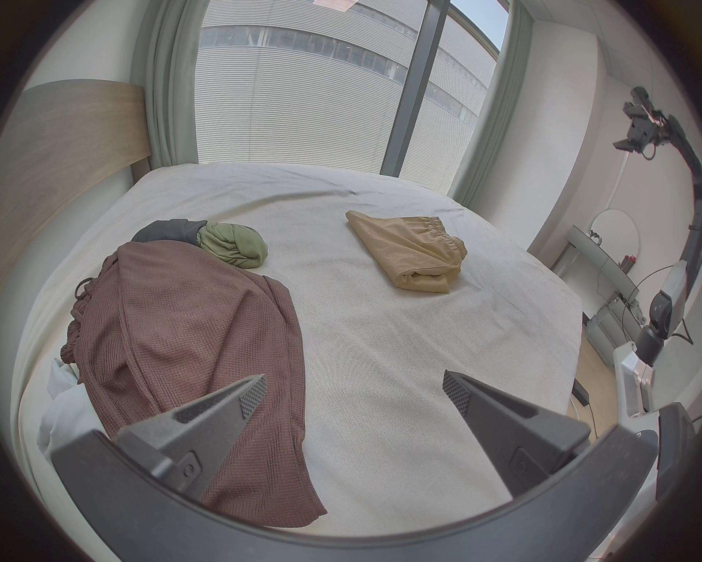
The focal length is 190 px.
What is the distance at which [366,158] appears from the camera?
1.30 meters

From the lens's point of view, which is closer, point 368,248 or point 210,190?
point 368,248

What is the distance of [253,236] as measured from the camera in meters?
0.29

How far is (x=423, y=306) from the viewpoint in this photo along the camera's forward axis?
31.4 centimetres

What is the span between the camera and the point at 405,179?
4.726ft

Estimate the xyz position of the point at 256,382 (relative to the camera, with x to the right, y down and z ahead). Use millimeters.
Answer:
(-48, 51, 83)

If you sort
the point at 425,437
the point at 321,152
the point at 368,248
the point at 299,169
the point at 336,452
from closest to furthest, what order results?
the point at 336,452 < the point at 425,437 < the point at 368,248 < the point at 299,169 < the point at 321,152

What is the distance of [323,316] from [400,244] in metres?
0.24

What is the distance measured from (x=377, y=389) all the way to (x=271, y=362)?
0.12m

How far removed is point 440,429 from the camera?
164 millimetres

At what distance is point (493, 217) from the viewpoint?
5.337 ft

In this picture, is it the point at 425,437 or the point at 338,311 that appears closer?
the point at 425,437

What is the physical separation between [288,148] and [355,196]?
75.6 centimetres

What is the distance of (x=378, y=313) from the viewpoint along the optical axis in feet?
0.91

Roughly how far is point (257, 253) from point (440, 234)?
40.1 cm

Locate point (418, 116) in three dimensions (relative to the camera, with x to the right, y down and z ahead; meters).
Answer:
(0.506, -1.246, 1.097)

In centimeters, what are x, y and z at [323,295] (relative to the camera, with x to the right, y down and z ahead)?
(-4.3, 2.0, 28.2)

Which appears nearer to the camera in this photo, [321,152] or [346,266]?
[346,266]

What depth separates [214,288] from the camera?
19.2 cm

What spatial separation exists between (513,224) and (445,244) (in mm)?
1836

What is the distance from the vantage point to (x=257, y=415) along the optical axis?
5.25 inches

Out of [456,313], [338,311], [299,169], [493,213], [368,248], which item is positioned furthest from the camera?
[493,213]

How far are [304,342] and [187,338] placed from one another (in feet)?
0.42
